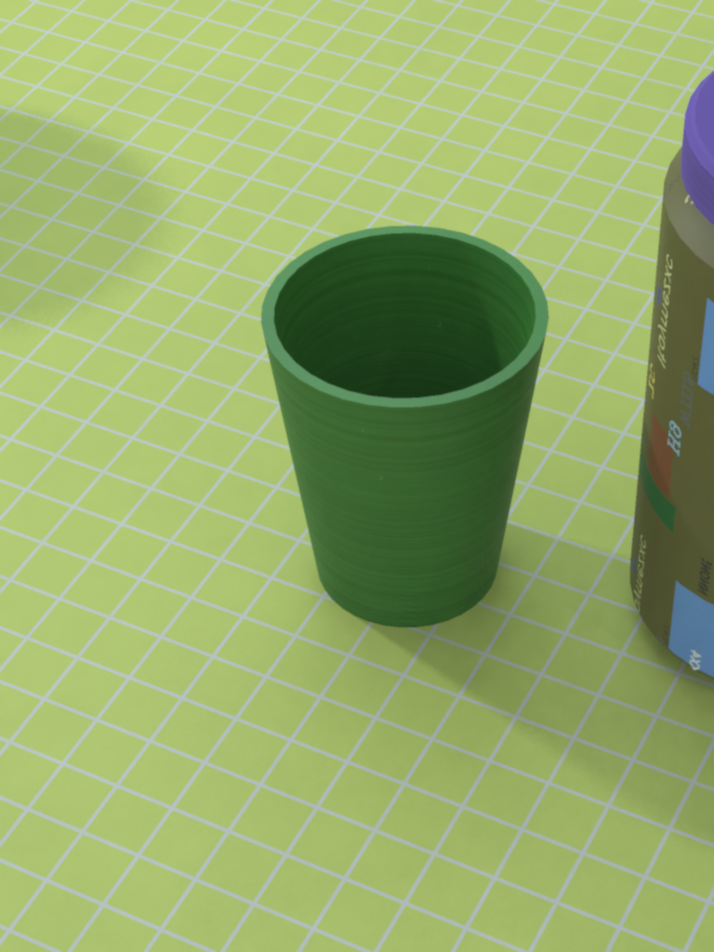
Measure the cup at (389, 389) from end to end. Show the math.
Actual span ≈ 9.9 cm
Edge pixels: (344, 609), (423, 226)
Apparent span = √((423 - 344)² + (609 - 226)²) = 391 px
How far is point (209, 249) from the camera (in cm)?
66.6
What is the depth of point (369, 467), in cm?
50.4
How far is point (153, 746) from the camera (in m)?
0.524
